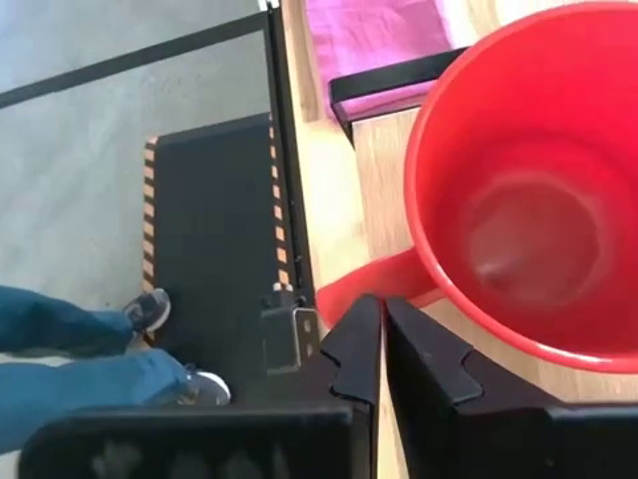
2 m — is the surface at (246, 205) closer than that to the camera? Yep
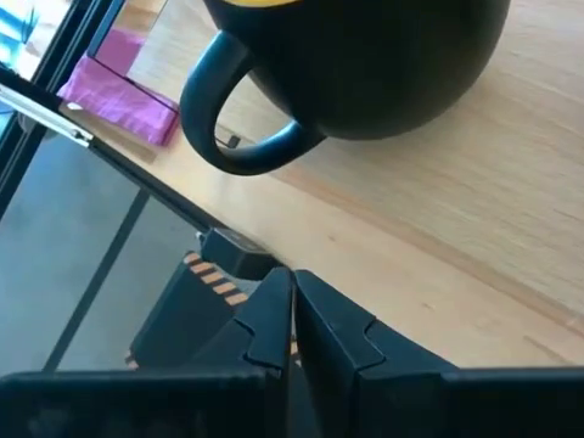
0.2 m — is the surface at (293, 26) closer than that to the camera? Yep
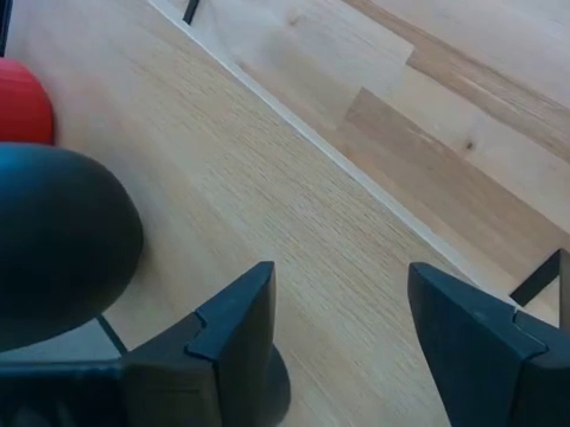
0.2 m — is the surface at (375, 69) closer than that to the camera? Nope
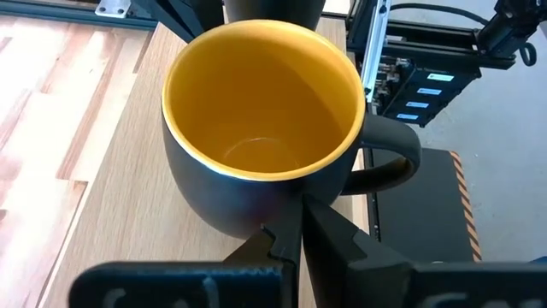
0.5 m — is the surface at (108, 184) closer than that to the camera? Yep
